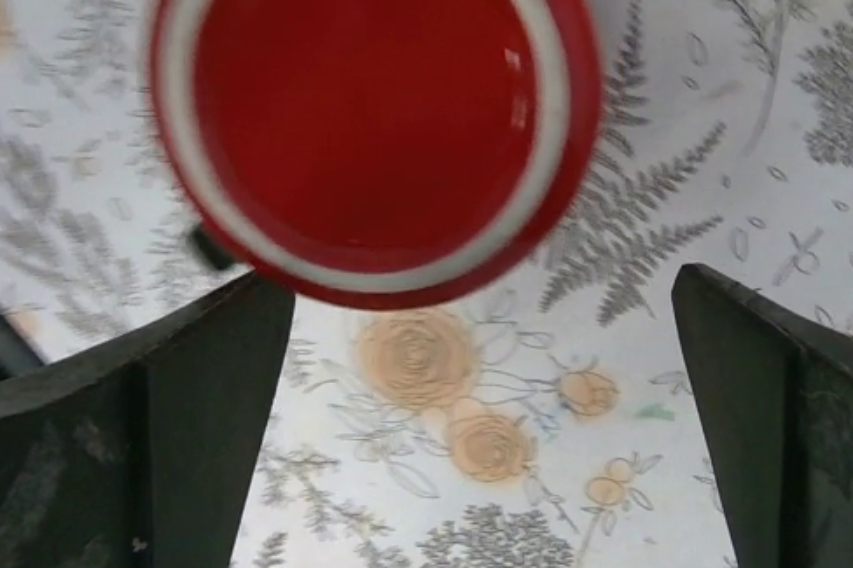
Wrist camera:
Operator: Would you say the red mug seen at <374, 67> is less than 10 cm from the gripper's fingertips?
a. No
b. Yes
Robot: b
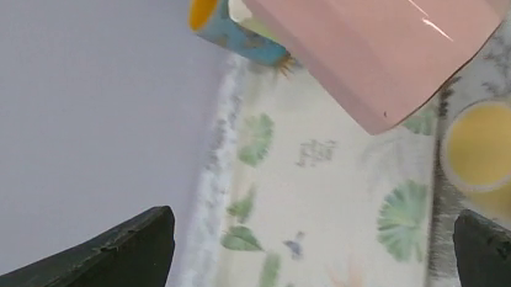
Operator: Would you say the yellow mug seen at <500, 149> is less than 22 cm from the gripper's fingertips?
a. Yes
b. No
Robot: a
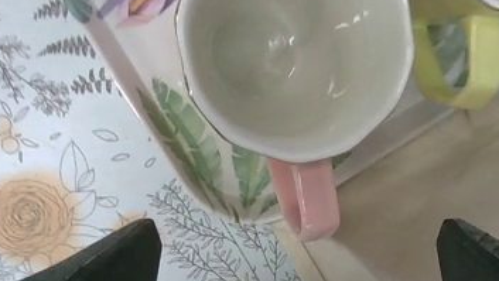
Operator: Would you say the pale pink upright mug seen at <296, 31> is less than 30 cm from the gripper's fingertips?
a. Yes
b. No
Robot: a
